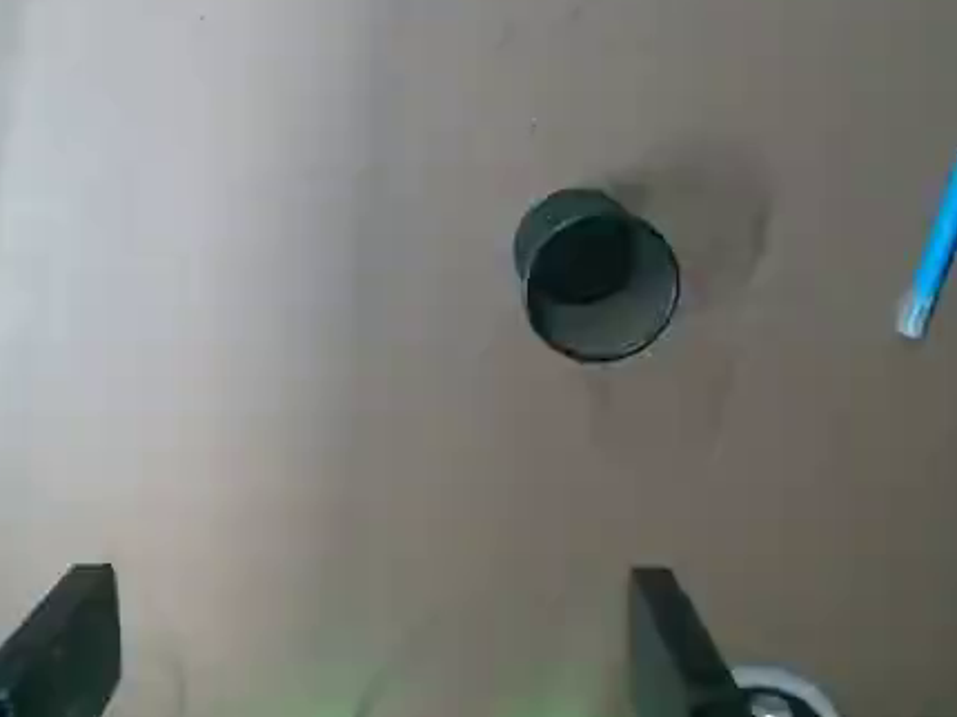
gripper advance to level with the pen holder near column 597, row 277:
40 cm
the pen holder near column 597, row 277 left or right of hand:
Right
